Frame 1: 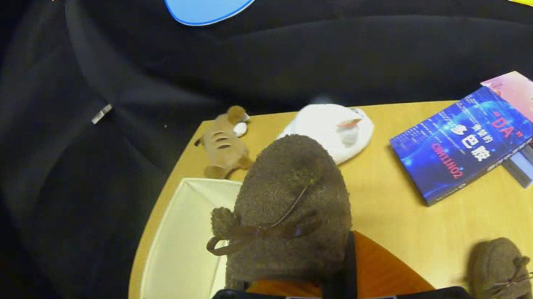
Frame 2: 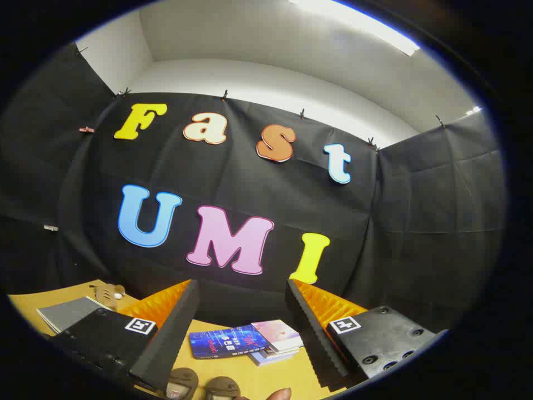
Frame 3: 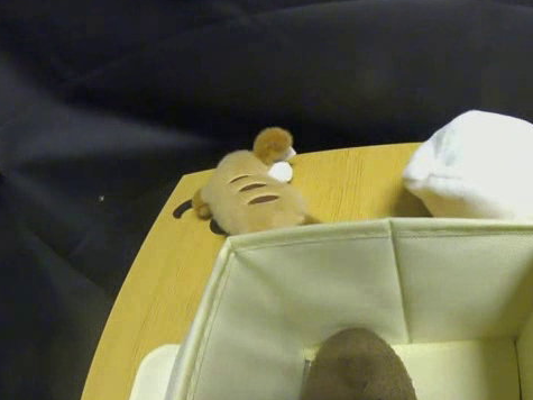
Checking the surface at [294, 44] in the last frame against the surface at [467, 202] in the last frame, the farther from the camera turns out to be the surface at [294, 44] in the last frame.
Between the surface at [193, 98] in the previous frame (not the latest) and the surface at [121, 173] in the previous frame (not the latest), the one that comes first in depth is the surface at [121, 173] in the previous frame (not the latest).
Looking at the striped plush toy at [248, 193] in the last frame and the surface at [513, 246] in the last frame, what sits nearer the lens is the surface at [513, 246] in the last frame.
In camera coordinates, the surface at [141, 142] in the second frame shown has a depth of 32.2 inches.
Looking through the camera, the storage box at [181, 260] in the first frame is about 13.9 inches away.
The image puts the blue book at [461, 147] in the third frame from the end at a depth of 12.3 inches.
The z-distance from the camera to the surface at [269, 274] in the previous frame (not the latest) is 31.2 inches.
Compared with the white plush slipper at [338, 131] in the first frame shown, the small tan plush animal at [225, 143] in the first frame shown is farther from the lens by 7.4 inches.
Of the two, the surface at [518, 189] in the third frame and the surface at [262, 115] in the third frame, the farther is the surface at [262, 115] in the third frame.
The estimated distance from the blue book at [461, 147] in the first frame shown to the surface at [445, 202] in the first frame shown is 4.8 inches.
